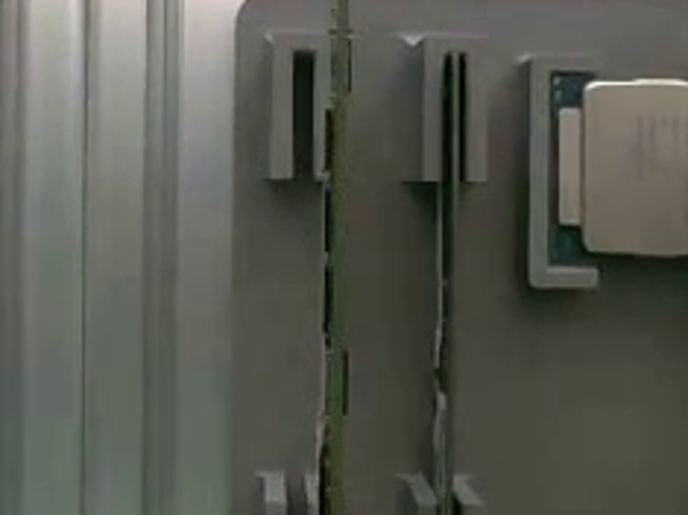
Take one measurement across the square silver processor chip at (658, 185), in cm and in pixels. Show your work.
Actual size ~ 4.3 cm
Edges: (658, 80), (658, 256)
Size in pixels = 256 - 80 = 176 px
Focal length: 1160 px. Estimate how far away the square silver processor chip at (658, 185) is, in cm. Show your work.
Distance from the camera = focal length * actual size / size in pixels = 1160 * 4.3 / 176 = 28.3 cm
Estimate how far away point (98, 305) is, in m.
0.300
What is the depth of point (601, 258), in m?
0.294
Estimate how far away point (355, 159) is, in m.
0.295
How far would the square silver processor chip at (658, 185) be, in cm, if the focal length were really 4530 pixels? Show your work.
Distance from the camera = focal length * actual size / size in pixels = 4530 * 4.3 / 176 = 110.7 cm
